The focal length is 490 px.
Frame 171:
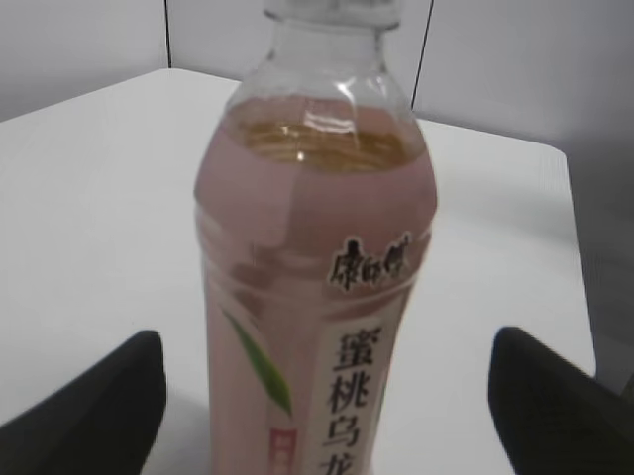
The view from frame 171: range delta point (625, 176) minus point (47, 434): 0.52 metres
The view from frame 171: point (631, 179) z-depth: 0.59 metres
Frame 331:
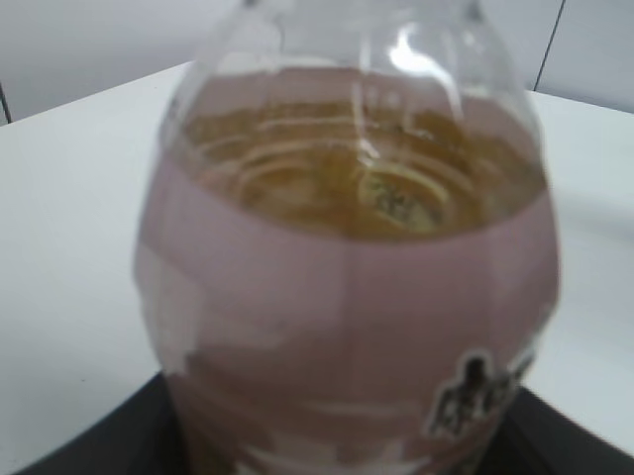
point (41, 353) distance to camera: 0.21 metres
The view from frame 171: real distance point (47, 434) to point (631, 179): 0.67 metres
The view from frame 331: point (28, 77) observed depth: 0.49 metres
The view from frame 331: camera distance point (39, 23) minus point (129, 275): 0.23 metres
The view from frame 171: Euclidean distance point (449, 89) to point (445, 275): 0.37 metres
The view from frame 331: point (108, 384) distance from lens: 0.20 metres
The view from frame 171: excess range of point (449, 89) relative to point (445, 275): 0.30 metres
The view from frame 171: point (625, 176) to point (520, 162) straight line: 0.15 metres
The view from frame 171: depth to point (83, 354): 0.26 metres
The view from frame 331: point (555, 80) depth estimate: 0.60 metres
